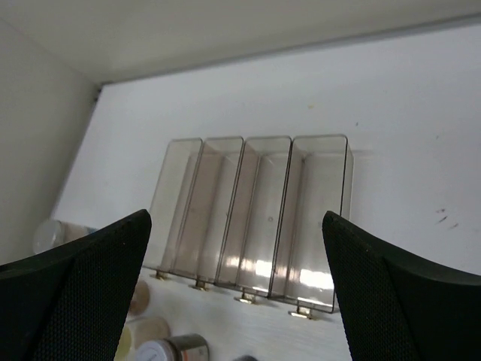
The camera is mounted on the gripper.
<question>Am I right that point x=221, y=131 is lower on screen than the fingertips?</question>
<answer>No.</answer>
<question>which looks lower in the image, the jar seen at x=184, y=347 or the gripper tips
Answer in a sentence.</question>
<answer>In the image, the jar seen at x=184, y=347 appears lower than the gripper tips.</answer>
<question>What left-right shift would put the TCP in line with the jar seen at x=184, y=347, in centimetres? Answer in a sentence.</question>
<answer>The lateral offset of the jar seen at x=184, y=347 from the gripper fingertips is 8.0 cm left.</answer>
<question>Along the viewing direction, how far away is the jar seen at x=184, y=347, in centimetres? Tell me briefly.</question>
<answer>The depth of the jar seen at x=184, y=347 is 39.8 cm.</answer>
